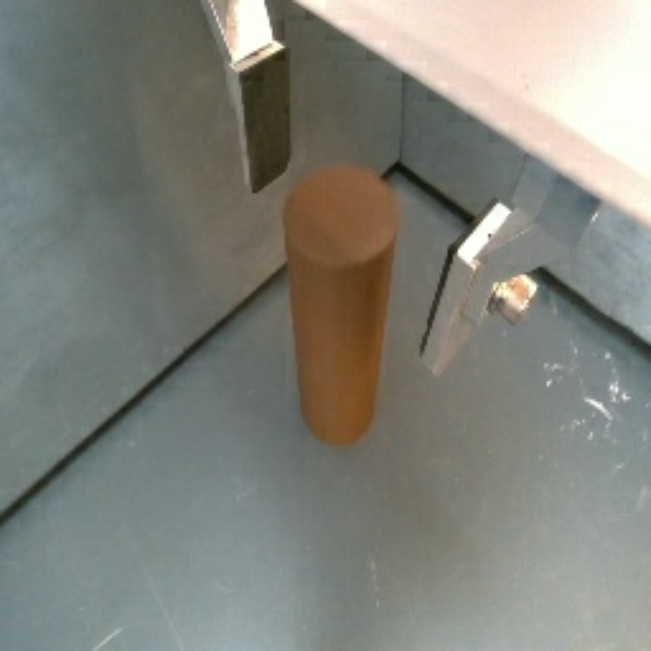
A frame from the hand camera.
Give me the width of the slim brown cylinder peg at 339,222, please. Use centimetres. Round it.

3

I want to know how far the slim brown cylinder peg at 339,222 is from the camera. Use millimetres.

136

